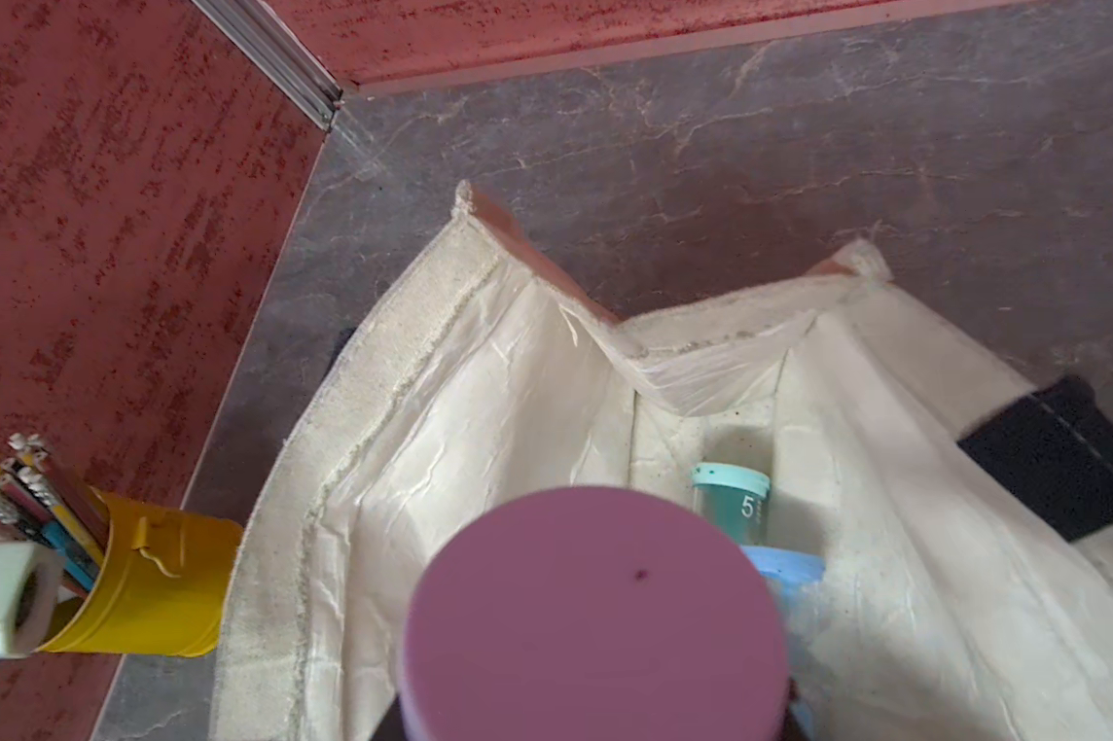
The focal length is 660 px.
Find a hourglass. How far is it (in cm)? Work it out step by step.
Location: (593, 649)
Edge pixels: (399, 700), (789, 700)
Size in the image = 789 - 399 = 390 px
True size: about 4.1 cm
Depth = focal length * true size / size in the image = 660 * 4.1 / 390 = 6.9 cm
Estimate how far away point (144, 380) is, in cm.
57.4
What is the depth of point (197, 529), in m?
0.458
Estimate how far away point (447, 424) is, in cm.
25.9
